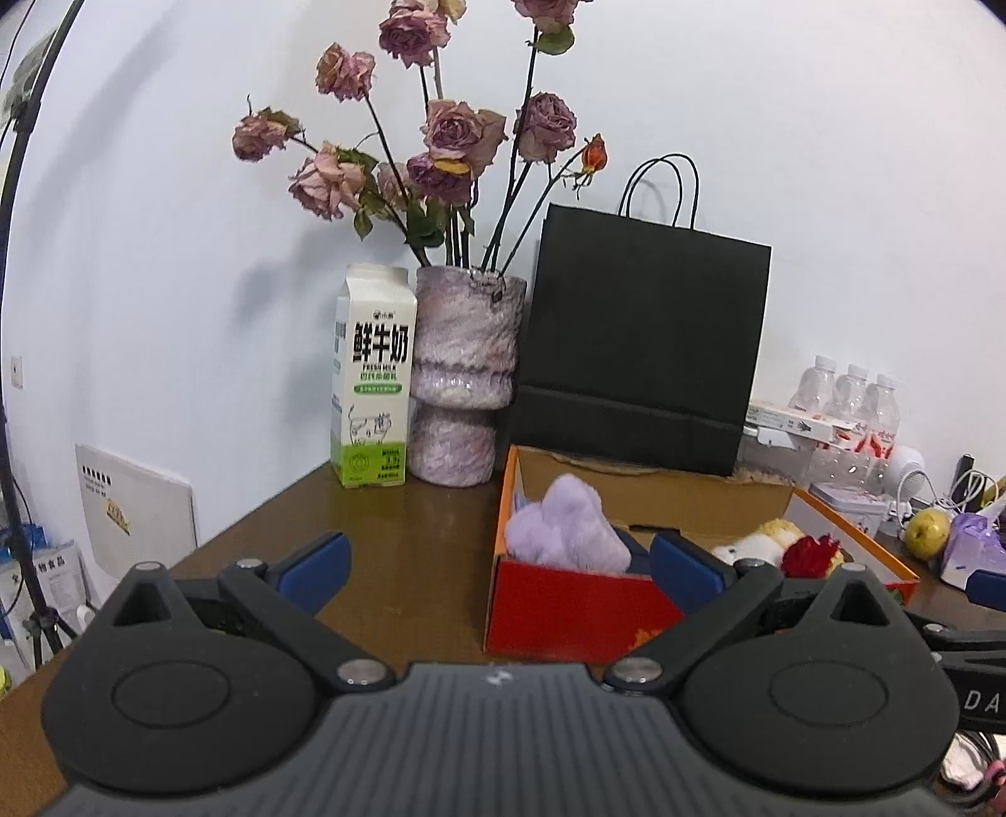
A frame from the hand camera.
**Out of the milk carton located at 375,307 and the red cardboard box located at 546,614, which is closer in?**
the red cardboard box

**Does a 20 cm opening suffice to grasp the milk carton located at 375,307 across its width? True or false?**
true

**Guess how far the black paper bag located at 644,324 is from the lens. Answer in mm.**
465 mm

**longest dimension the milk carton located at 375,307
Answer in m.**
0.233 m

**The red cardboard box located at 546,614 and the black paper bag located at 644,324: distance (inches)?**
12.8 in

